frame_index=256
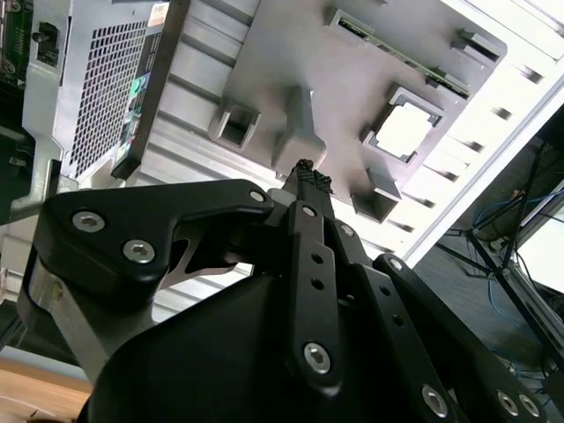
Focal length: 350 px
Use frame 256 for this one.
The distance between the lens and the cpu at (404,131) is 34.0 cm.
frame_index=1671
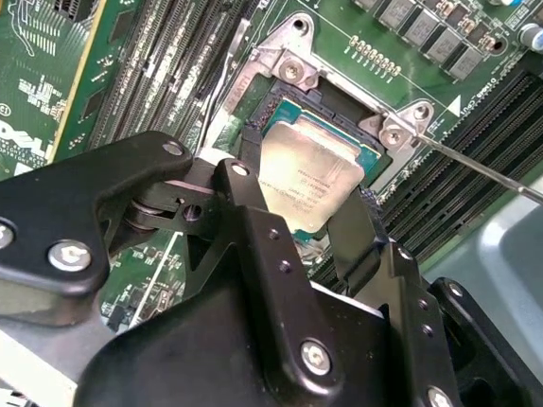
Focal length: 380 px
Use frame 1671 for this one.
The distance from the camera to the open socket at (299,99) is 13.8 cm.
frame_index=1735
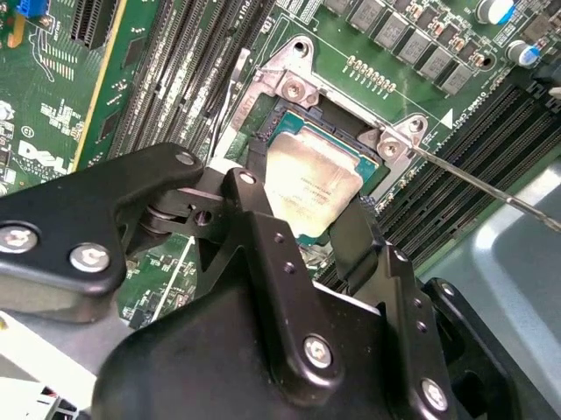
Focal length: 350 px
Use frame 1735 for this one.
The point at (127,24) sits 9.9 cm from the camera.
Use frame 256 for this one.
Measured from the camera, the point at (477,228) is 126.8 cm away.
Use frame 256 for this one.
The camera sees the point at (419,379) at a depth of 6.8 cm.
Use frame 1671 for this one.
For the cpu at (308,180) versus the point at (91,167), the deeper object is the cpu at (308,180).
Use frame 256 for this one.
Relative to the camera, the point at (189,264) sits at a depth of 10.4 cm.
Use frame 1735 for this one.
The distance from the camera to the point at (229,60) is 12.8 cm.
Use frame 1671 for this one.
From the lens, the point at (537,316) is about 13.6 cm away.
